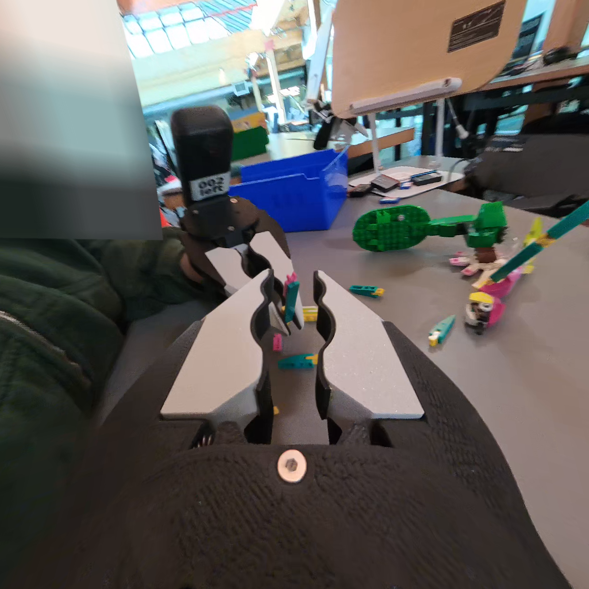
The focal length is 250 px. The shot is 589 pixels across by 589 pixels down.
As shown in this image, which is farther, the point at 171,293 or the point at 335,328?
the point at 171,293

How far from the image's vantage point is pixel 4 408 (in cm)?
13.1

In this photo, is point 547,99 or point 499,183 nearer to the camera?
point 499,183

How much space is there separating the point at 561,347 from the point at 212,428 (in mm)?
252

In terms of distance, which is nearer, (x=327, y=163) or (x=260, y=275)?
(x=260, y=275)

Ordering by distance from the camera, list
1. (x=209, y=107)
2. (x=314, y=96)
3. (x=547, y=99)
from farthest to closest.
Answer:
(x=547, y=99) > (x=314, y=96) > (x=209, y=107)

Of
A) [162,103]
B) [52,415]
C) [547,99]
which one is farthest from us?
[162,103]

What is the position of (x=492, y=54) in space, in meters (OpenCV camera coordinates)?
(0.305, -0.369, 0.380)

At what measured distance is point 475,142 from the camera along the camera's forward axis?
193.6cm

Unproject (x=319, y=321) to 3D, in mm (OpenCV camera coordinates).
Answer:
(11, 12, 107)

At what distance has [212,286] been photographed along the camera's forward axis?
21.0cm

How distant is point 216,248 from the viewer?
222 millimetres

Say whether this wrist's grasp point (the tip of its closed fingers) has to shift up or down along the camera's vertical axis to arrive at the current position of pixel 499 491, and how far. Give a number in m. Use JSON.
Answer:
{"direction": "down", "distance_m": 0.053}

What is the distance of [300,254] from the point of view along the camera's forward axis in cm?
40.1

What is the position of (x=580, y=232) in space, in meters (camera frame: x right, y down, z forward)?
(0.334, -0.072, 0.288)

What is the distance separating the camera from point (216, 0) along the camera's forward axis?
4.49 meters

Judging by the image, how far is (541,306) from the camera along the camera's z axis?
0.715 ft

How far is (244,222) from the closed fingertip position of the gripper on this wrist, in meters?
0.11

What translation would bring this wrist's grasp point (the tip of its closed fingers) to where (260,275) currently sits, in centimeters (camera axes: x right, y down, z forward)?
(-1.7, 0.4, -2.8)

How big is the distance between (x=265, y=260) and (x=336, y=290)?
0.12m

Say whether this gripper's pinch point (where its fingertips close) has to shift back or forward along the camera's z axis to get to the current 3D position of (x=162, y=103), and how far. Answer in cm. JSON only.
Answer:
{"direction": "forward", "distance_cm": 468.2}

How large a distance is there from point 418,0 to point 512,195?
374 millimetres

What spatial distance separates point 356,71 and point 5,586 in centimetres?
77.5

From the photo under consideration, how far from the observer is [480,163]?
0.51 metres

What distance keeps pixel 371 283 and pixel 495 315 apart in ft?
0.40

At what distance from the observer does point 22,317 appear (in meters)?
0.17

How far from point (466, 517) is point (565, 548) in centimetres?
13.8
